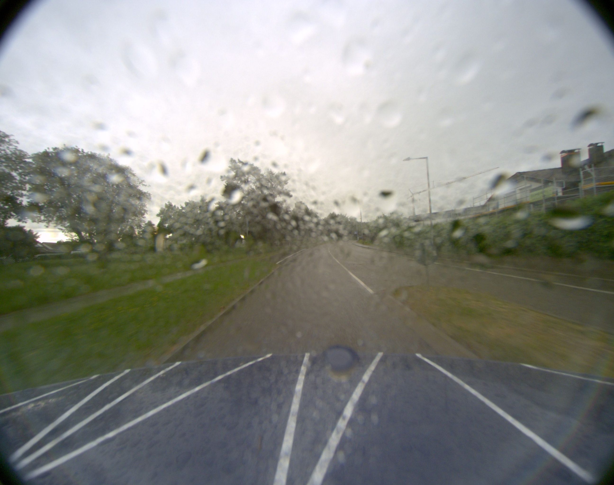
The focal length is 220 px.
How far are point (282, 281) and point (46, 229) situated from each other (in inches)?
902

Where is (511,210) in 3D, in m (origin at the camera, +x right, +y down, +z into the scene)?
(18.46, -3.15, 19.57)

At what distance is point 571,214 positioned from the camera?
901cm

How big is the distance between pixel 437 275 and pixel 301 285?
19.7 feet

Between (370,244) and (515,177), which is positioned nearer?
(515,177)

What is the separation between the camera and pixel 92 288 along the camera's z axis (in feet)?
24.8

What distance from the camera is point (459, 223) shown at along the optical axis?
1596 cm

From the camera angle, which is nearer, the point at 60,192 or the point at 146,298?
the point at 146,298

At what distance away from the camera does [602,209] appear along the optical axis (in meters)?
8.17

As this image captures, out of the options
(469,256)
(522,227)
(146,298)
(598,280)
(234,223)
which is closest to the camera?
(146,298)

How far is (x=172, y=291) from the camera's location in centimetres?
626

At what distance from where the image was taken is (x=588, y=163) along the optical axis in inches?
764

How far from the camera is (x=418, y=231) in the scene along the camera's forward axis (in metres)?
21.5

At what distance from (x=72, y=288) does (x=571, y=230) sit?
1861cm

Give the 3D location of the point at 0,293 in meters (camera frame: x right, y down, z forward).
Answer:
(-8.39, 1.31, 5.87)

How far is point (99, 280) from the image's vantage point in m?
8.15

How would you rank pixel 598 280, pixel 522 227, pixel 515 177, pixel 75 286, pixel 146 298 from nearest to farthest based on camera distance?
1. pixel 146 298
2. pixel 75 286
3. pixel 598 280
4. pixel 522 227
5. pixel 515 177

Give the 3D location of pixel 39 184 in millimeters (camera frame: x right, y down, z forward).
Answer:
(-25956, -5862, 20852)

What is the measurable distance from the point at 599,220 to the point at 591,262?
180cm

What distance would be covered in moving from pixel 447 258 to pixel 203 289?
15.6 metres

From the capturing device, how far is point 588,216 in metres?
8.14

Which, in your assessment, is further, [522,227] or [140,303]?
[522,227]

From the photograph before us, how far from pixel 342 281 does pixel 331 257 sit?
38.4ft
